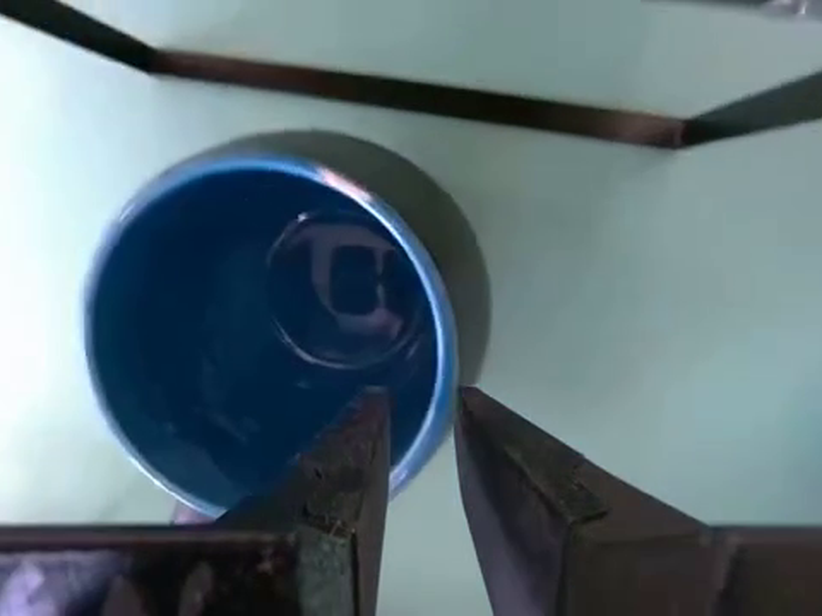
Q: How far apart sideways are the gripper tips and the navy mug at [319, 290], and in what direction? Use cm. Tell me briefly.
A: I'd say 3.0 centimetres to the left.
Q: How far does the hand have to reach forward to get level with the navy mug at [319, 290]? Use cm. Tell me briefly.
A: Still 10.4 centimetres.
